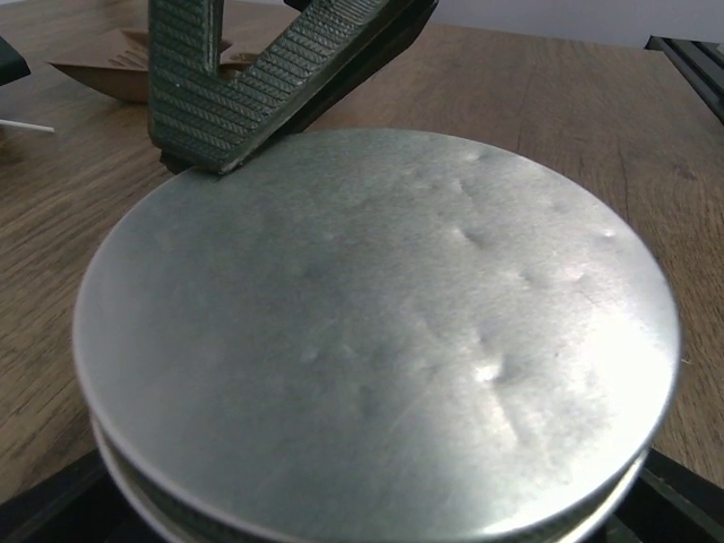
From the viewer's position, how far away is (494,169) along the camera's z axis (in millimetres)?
83

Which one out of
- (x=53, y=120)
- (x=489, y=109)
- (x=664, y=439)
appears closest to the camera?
(x=664, y=439)

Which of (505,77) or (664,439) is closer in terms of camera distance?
(664,439)

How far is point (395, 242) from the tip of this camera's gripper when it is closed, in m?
0.049

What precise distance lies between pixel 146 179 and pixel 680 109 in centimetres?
36.7

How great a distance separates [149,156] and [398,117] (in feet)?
0.493

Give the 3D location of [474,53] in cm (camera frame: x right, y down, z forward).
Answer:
(10.2, -20.9, 41.5)

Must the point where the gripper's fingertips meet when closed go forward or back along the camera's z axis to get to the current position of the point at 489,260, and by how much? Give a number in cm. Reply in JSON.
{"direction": "back", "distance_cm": 3.2}

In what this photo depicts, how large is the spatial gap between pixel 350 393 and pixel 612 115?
1.109ft

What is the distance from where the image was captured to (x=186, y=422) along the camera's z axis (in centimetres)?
4.3

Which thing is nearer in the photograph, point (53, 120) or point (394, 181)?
point (394, 181)

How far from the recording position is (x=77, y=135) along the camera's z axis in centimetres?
24.5

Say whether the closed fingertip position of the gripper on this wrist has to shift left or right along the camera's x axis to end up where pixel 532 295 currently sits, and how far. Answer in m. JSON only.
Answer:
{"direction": "right", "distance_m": 0.021}

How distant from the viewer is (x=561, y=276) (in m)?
0.061

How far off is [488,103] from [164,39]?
0.280 m

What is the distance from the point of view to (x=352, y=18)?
80mm

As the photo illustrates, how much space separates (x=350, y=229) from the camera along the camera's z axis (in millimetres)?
68

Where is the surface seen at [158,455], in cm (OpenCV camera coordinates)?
(-1.9, 1.7, 4.1)

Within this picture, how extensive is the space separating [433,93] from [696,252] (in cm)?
20.8

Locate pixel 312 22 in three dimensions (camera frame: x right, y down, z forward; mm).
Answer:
(-10, -46, 79)

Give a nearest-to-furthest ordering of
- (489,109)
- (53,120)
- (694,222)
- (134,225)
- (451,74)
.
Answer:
1. (134,225)
2. (694,222)
3. (53,120)
4. (489,109)
5. (451,74)

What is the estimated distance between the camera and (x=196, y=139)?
0.252 feet

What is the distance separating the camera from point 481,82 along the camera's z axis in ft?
1.148

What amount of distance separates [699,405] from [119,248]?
152 millimetres

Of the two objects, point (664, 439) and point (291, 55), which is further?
point (664, 439)

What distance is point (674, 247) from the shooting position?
0.189 meters

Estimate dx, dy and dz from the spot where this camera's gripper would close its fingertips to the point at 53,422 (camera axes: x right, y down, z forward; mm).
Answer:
(-82, 3, 18)
